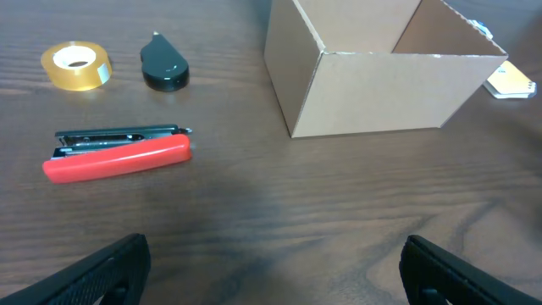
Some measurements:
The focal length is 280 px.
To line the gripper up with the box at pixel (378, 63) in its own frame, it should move 8.3 centimeters to the right and 4.1 centimeters up.
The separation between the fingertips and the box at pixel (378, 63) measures 17.7 centimeters.
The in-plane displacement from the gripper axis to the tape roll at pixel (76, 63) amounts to 19.4 centimeters to the left and 3.3 centimeters up.
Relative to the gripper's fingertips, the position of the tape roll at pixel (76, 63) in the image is higher.
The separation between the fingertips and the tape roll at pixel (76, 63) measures 28.7 centimeters.
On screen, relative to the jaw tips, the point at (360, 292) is lower.
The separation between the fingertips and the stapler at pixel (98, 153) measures 17.5 centimeters.
